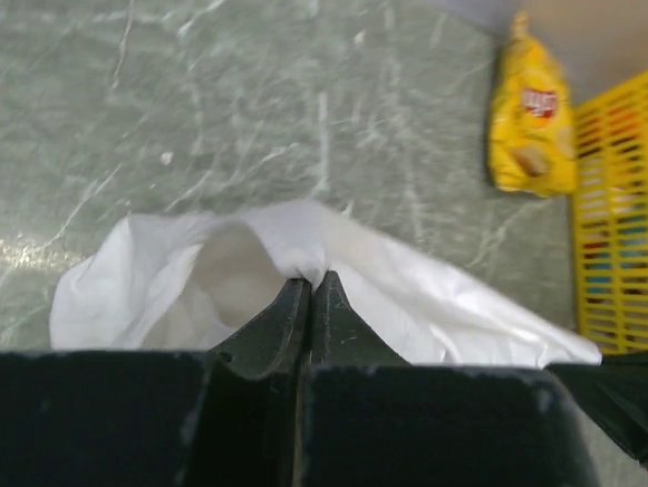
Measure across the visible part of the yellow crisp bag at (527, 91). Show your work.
Actual size ~ 22.4 cm
Opposite edges: (522, 12), (534, 192)
Size in pixels = sqrt((534 - 522)**2 + (192 - 12)**2) = 180 px
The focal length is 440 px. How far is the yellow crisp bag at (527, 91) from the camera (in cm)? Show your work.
Depth = focal length * actual size / size in pixels = 440 * 22.4 / 180 = 54.8 cm
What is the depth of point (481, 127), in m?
0.564
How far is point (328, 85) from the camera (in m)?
0.446
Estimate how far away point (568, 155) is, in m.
0.591
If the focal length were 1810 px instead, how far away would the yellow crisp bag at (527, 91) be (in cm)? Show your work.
Depth = focal length * actual size / size in pixels = 1810 * 22.4 / 180 = 225.2 cm
